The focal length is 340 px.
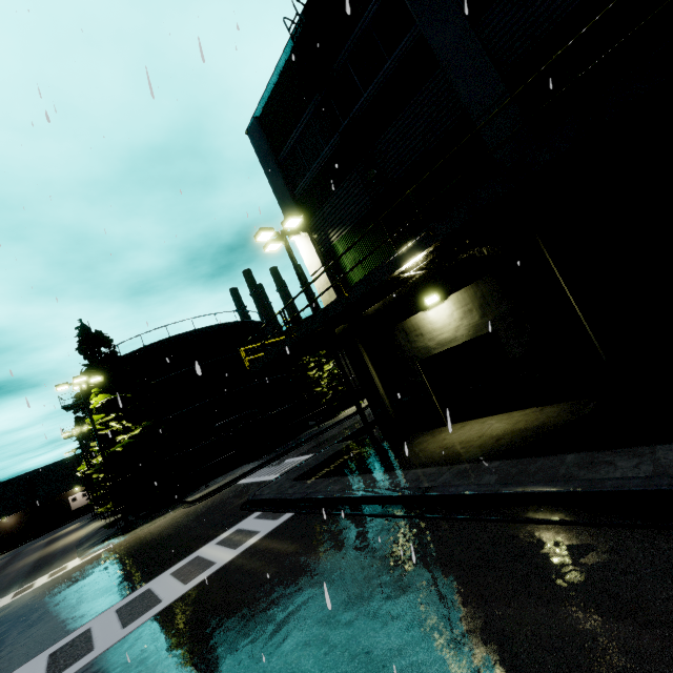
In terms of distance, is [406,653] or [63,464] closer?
[406,653]

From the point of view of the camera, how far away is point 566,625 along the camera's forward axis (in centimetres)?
333

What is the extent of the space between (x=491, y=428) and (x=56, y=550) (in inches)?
1459

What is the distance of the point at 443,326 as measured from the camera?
10.7m

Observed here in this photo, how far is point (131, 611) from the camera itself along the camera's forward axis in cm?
845

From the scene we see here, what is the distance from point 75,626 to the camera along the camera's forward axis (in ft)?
30.1

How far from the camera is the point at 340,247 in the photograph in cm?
1315

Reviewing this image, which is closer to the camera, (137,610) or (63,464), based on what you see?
(137,610)

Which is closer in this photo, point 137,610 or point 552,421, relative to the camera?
point 552,421

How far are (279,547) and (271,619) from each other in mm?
2874

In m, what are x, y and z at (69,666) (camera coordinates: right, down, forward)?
(-5.59, 6.91, 7.05)

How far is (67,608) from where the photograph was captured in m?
11.1

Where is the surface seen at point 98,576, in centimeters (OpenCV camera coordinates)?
(-946, 955, 1337)

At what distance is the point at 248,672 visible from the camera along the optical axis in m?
4.60

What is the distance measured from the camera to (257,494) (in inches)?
547

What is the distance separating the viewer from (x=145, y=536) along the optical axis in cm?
1712

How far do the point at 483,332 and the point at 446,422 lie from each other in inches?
138

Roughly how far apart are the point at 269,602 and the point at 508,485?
4.76 metres

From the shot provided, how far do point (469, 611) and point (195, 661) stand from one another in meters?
4.48

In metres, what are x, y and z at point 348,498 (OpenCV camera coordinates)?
(0.32, 4.29, 8.88)

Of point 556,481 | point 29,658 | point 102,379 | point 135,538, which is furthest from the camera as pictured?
point 102,379

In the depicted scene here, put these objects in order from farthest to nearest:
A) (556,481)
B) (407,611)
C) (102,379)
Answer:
(102,379) > (556,481) > (407,611)

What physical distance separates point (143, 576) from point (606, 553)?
41.7 ft
